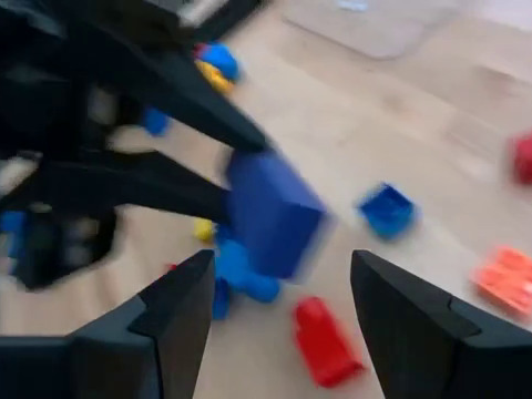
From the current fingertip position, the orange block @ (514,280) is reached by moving 6 inches to the right, 3 inches down and 3 inches forward.
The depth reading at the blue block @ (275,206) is 4 inches.
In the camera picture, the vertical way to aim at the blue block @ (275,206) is up.
